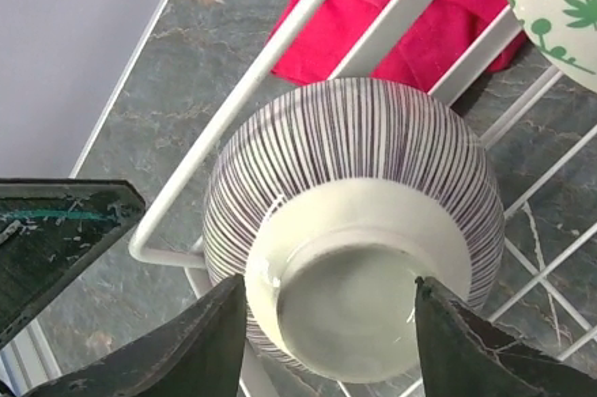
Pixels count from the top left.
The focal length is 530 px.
Prompt: Tell me the along-axis distance from the gripper's tips to the striped bowl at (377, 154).
A. 57 mm
B. 34 mm
Response: B. 34 mm

Prompt: Please say if the striped bowl is on the left or right of the tool.
A. right
B. left
Response: A. right

